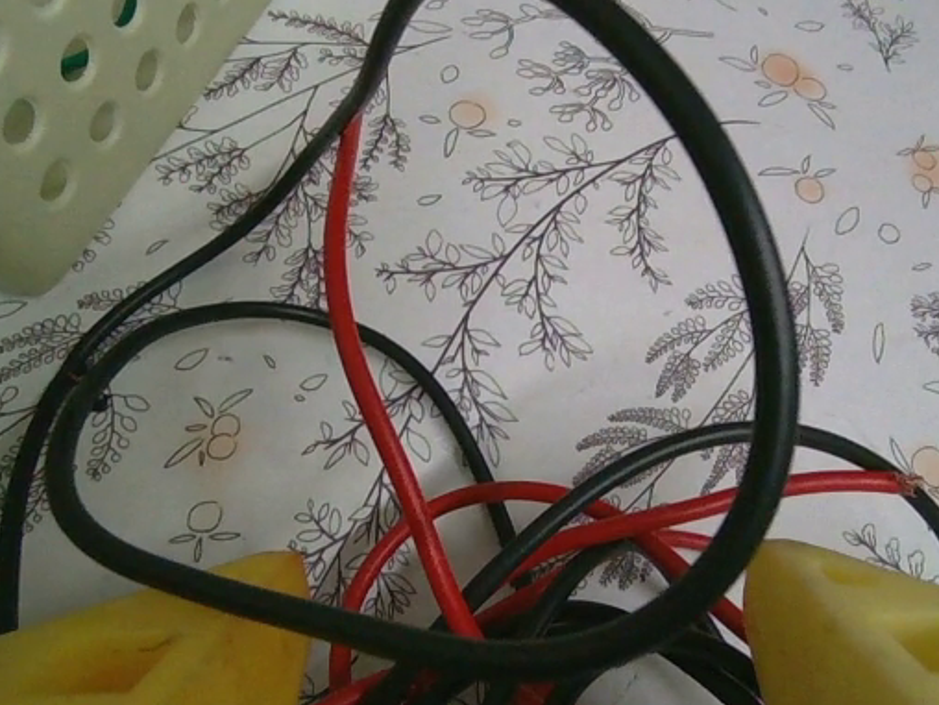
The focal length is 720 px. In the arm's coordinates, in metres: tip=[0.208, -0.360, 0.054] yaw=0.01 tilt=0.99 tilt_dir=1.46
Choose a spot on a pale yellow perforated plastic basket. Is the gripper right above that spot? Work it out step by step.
Pale yellow perforated plastic basket: pixel (85, 2)
Spot straight below the gripper: (503, 607)
Offset right in the image ≈ -0.072 m
Offset up in the image ≈ 0.084 m
Image right, in the arm's axes = (cos(yaw), sin(yaw)) = (cos(0.01), sin(0.01)) = (1.000, 0.010)
Image up, in the arm's axes = (-sin(yaw), cos(yaw)) = (-0.010, 1.000)
Move = offset right * image right + offset up * image up = -0.072 * (1.000, 0.010) + 0.084 * (-0.010, 1.000) = (-0.073, 0.083) m
Target = tip + move = (0.208, -0.360) + (-0.073, 0.083) = (0.135, -0.277) m
Distance to move = sqrt((-0.073)^2 + 0.083^2) = 0.111 m
Lined up (within 0.02 m)? 0.111 >= 0.02, so no
